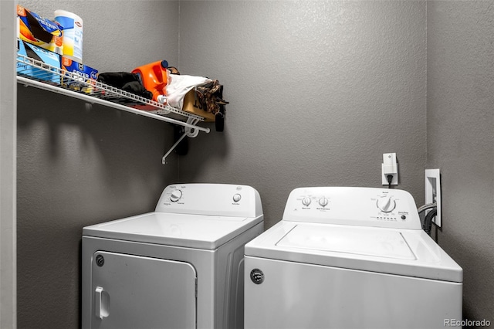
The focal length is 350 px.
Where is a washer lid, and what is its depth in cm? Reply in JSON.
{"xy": [356, 249], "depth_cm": 96.7}
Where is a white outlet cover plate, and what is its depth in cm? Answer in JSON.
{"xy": [433, 191], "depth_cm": 133.9}
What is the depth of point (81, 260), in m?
1.226
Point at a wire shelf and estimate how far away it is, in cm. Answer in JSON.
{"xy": [99, 93], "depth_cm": 115.3}
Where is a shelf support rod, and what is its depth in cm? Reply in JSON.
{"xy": [187, 133], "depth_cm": 168.9}
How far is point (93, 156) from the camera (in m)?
1.277
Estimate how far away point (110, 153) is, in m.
1.359
